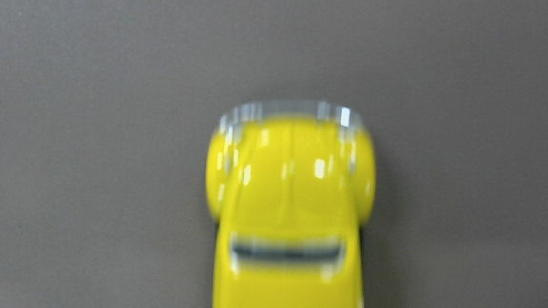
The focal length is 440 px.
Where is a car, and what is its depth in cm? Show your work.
Position in the image: (287, 278)
Opposite edges: (214, 265), (361, 265)
Span in pixels = 361 − 214 = 147 px
True span ≈ 4.0 cm
Distance = focal length × true span ÷ span in pixels = 440 × 4.0 ÷ 147 = 12.0 cm
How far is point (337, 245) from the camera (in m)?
0.115
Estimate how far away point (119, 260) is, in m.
0.157
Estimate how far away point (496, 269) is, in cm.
14.3
